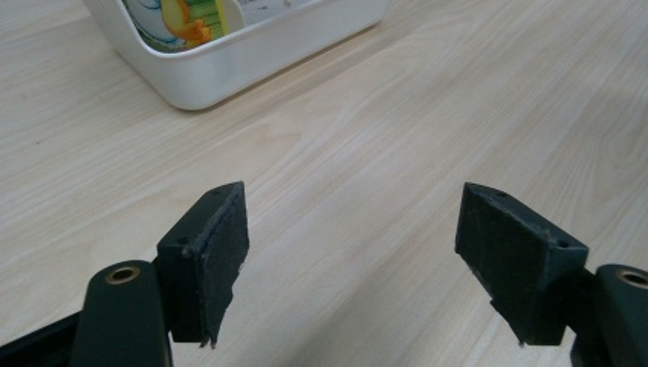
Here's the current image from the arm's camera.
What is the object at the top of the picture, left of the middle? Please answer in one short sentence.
It is a white bin with rounded corners and some colourful items inside.
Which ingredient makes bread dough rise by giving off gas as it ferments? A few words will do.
Yeast, including wild yeast in sourdough
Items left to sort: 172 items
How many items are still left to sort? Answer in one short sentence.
There are 172 items left to sort.
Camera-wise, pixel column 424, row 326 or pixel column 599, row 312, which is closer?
pixel column 599, row 312
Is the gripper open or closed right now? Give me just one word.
Open
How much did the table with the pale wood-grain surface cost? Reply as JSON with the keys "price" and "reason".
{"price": null, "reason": "The photo can't show what the table cost."}
